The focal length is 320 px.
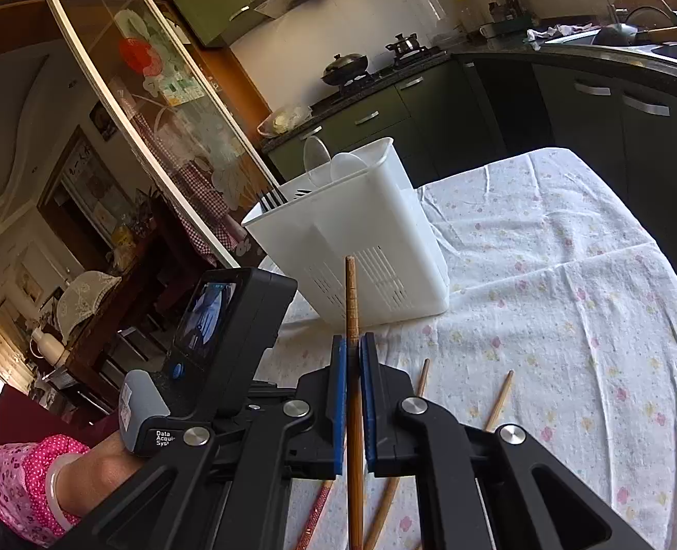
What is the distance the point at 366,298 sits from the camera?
0.295 meters

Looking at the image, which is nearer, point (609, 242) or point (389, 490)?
point (389, 490)

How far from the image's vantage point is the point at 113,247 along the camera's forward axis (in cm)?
210.8

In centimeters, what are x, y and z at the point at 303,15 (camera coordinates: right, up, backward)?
(-26.6, 182.5, -168.1)

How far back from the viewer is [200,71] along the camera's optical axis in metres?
1.449

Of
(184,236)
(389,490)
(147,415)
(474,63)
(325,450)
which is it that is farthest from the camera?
(184,236)

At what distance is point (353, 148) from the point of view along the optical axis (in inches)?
70.09

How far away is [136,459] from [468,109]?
1.970 m

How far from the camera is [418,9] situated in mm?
1583

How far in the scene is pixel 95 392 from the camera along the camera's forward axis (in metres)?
1.239

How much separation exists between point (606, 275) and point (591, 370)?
3.68 inches

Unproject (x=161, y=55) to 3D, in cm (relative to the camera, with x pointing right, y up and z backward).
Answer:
(-94.3, 113.8, -117.3)

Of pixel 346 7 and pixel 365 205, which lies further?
pixel 346 7

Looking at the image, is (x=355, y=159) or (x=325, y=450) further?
(x=355, y=159)

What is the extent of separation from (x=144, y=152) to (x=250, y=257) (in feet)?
2.195

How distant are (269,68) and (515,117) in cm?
176.2

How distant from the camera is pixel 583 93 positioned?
491 millimetres

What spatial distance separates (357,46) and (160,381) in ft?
7.737

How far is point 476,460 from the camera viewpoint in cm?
6.2

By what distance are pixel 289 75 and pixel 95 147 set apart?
2.161 meters

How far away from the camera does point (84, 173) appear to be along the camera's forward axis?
254.4 centimetres

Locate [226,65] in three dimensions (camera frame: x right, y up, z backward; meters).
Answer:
(-0.807, 1.479, -1.793)

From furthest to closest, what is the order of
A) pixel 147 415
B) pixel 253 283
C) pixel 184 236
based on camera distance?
1. pixel 184 236
2. pixel 253 283
3. pixel 147 415
